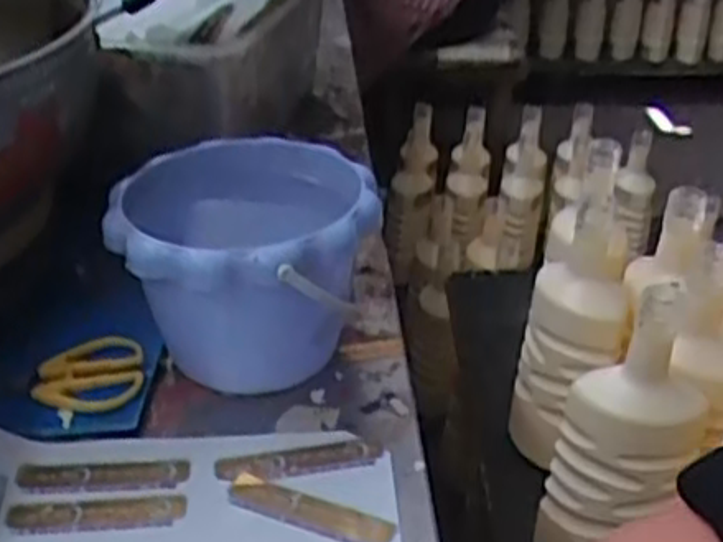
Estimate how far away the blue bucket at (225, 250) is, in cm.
61.8
